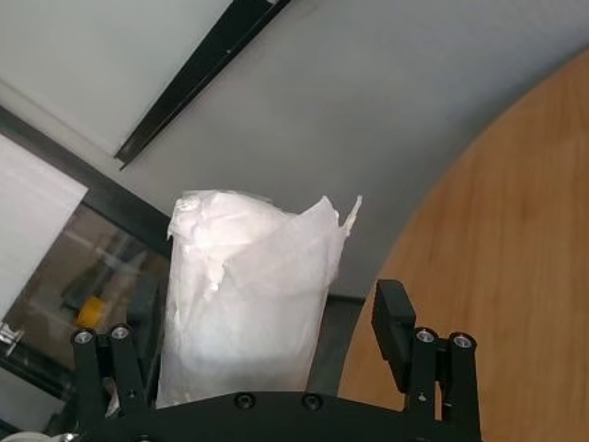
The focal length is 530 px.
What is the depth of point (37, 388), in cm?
338.2
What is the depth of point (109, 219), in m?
2.283
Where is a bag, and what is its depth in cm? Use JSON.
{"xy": [246, 293], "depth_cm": 13.0}
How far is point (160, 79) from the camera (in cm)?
115.3
